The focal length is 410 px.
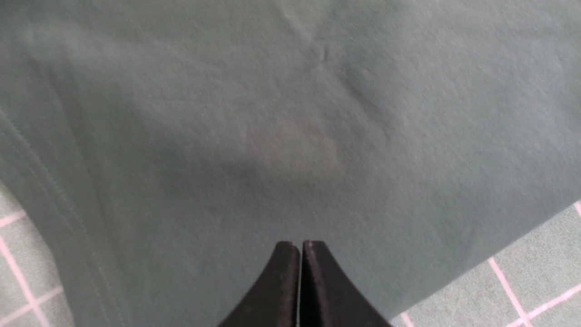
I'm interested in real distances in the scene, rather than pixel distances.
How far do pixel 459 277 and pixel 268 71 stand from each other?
0.426 feet

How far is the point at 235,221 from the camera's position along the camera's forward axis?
0.625 ft

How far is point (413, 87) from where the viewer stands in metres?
0.192

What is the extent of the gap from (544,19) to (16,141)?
0.253 m

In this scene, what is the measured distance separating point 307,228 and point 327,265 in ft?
0.303

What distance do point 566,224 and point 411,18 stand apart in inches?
4.71

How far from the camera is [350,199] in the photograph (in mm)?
191

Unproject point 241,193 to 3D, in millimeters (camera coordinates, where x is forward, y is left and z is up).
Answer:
(191, 24, -12)

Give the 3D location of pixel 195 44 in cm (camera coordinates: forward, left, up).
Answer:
(19.0, 4.5, 5.8)

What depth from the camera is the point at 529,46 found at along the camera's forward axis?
0.628ft

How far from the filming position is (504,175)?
190mm

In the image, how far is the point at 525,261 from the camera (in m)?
0.190

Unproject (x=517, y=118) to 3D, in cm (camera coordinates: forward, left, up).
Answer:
(19.1, -10.4, 2.3)

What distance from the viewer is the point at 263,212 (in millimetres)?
191

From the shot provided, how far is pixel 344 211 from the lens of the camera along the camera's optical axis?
19.1cm

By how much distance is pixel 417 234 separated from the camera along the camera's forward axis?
190 millimetres

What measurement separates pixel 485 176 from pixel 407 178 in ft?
0.117

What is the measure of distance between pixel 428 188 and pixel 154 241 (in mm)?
130
